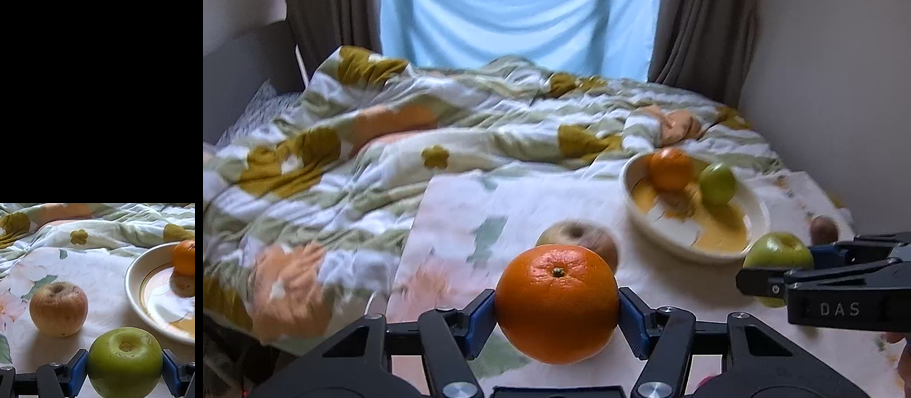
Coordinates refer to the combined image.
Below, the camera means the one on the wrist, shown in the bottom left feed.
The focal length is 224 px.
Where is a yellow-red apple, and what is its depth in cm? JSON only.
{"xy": [58, 309], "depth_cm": 23.7}
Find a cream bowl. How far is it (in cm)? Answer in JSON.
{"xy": [135, 294], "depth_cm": 29.4}
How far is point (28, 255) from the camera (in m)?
0.41
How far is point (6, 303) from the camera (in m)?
0.33
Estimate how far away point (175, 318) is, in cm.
27.9
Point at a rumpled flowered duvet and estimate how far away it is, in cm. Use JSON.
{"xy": [90, 213], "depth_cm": 88.4}
